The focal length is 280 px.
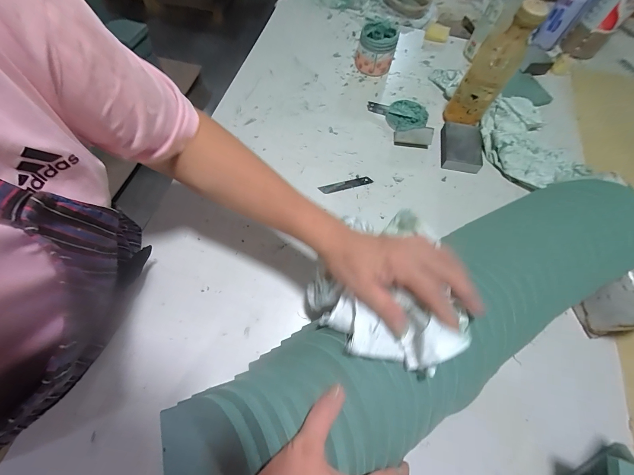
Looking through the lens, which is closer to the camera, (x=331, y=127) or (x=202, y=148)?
(x=202, y=148)

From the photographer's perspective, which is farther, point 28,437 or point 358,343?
point 28,437

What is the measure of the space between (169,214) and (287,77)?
416mm

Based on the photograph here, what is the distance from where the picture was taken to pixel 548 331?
0.411m

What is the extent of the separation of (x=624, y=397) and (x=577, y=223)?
26.3cm

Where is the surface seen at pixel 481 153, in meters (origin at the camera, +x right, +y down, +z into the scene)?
(0.313, -0.161, 0.525)

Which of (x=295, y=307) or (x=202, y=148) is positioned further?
(x=295, y=307)

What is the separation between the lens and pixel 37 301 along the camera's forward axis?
0.191 metres

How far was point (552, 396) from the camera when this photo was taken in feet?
1.250

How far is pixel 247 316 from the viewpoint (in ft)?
1.322

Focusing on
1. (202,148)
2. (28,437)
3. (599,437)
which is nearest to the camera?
(202,148)

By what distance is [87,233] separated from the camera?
0.728 ft

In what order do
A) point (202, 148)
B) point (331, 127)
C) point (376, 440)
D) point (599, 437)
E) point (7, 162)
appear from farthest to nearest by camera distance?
point (331, 127)
point (599, 437)
point (202, 148)
point (376, 440)
point (7, 162)

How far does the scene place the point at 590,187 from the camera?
1.212 feet

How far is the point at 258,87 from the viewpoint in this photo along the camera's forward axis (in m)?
0.605

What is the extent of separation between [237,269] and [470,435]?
387mm

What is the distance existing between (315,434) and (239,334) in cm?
20.5

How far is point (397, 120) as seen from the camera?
56.0cm

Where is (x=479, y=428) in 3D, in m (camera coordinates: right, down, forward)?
(0.209, 0.246, 0.354)

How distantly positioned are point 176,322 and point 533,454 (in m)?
0.497

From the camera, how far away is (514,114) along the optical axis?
540 mm

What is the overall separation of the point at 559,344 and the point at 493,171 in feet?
1.019

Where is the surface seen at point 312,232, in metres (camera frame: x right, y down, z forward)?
(-0.005, -0.006, 0.285)
